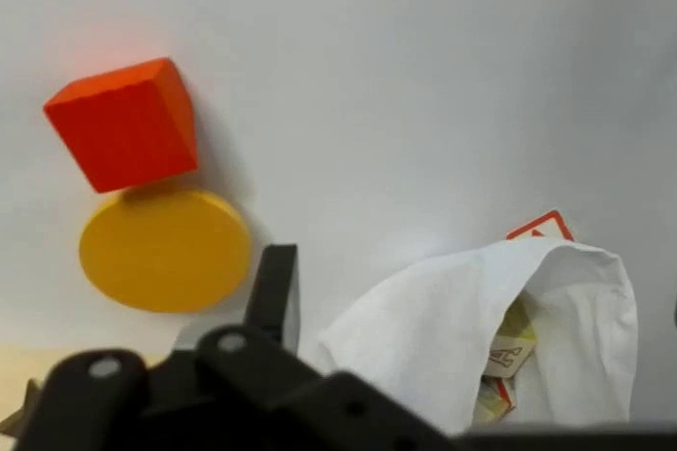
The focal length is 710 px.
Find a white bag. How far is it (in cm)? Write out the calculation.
Location: (408, 339)
Endpoints: (320, 347), (636, 325)
Apparent size = sqrt((636 - 320)^2 + (347 - 325)^2) = 317 px
True size ≈ 13.5 cm
Depth = focal length * true size / apparent size = 710 * 13.5 / 317 = 30.2 cm
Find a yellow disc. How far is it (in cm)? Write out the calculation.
Location: (166, 237)
Endpoints: (79, 250), (250, 250)
Apparent size = 250 - 79 = 171 px
True size ≈ 7.0 cm
Depth = focal length * true size / apparent size = 710 * 7.0 / 171 = 29.1 cm
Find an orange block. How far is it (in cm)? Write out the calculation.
Location: (118, 113)
Endpoints: (108, 72), (137, 184)
Apparent size = sqrt((137 - 108)^2 + (184 - 72)^2) = 116 px
True size ≈ 4.2 cm
Depth = focal length * true size / apparent size = 710 * 4.2 / 116 = 25.7 cm
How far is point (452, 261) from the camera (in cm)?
29.9
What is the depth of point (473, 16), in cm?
27.3
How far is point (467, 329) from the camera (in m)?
0.264
